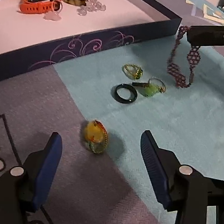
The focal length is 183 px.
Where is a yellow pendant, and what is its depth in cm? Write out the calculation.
Position in the image: (95, 137)
Endpoints: (85, 142), (107, 131)
Size in pixels = sqrt((107 - 85)**2 + (142 - 131)**2) = 25 px
True size ~ 1.8 cm
Depth = focal length * true size / size in pixels = 183 * 1.8 / 25 = 13.2 cm
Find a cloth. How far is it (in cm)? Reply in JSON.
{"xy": [181, 63], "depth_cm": 22.3}
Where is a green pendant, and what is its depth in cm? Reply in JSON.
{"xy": [151, 88], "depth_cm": 17.7}
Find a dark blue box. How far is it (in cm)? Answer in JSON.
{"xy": [69, 48], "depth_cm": 18.3}
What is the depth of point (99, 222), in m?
0.098
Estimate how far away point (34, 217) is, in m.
0.094
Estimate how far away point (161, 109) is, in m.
0.169
